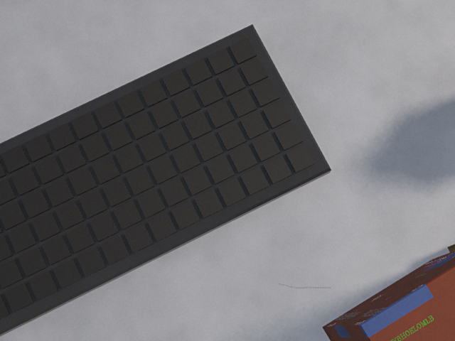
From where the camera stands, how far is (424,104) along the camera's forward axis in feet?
1.963

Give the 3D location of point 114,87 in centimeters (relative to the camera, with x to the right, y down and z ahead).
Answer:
(-8.8, -6.5, 60.2)

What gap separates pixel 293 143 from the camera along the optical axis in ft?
1.885

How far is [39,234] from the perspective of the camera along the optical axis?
561 millimetres

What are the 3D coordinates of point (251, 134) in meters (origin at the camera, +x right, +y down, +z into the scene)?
(0.018, -0.027, 0.576)

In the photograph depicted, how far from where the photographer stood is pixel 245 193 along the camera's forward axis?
570mm

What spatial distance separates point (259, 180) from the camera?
569mm

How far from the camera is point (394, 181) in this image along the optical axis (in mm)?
586

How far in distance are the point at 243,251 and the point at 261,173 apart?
6.0cm

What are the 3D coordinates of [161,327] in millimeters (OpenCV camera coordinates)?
(-49, 115, 564)

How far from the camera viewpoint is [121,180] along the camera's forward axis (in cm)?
56.9

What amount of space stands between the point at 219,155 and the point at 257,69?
73mm

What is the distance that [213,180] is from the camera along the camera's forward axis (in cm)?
57.0

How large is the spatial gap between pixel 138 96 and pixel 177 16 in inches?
3.11

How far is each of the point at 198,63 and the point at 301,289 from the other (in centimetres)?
18.7

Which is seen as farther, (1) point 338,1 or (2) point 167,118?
(1) point 338,1

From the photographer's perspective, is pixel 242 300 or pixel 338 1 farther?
pixel 338 1

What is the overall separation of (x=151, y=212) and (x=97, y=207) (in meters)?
0.040

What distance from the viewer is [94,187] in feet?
1.874

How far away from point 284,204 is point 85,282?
157mm
